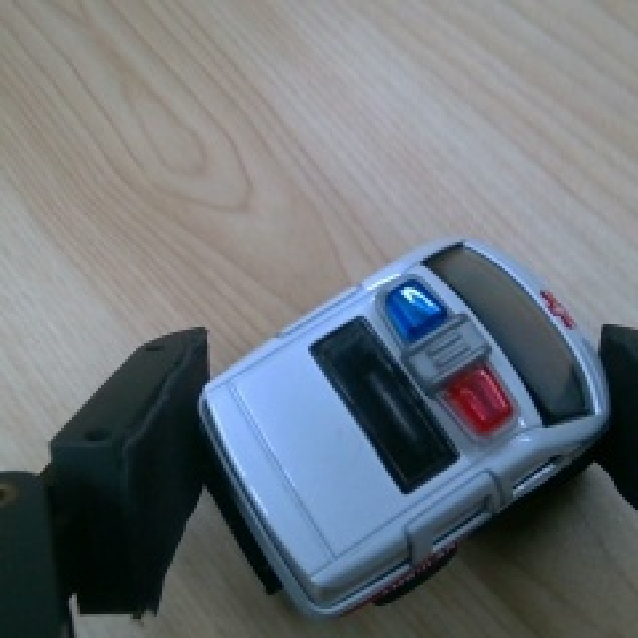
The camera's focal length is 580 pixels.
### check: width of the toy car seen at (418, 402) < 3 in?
Yes.

